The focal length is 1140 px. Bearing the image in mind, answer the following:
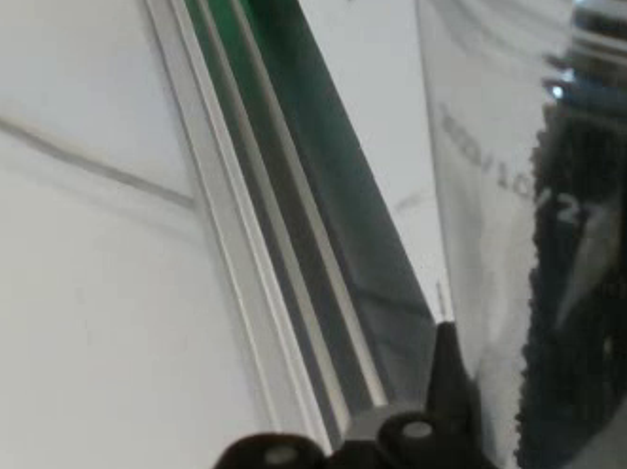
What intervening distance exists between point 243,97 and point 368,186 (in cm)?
12.9

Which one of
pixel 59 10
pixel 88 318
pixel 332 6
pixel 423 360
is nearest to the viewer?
pixel 332 6

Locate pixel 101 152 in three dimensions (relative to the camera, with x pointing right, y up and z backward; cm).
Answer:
(-14.1, 5.6, -78.2)

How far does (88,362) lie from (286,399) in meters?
0.118

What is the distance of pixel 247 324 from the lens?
0.703 meters

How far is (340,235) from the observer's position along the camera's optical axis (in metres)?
0.737

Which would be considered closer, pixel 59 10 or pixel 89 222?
pixel 89 222

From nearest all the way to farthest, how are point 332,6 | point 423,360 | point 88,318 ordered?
point 332,6, point 88,318, point 423,360

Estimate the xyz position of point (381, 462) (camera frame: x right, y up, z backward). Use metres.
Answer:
(0.008, -0.027, -0.138)

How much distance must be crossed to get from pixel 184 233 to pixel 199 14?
0.537 feet

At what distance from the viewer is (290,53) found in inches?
34.06

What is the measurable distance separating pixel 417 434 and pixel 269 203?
1.916ft

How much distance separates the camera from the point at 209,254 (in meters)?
0.759

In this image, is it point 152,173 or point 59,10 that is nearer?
point 152,173

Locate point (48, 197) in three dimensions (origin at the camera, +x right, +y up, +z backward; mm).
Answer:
(-165, 24, -741)

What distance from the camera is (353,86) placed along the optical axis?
599mm

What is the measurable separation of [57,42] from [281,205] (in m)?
0.227

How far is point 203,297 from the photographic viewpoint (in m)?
0.745

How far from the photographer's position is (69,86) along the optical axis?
80.7cm

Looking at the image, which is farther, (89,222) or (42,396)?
(89,222)

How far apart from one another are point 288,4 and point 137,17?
0.388 ft

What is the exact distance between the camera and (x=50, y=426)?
648 mm

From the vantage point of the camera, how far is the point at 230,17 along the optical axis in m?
0.830
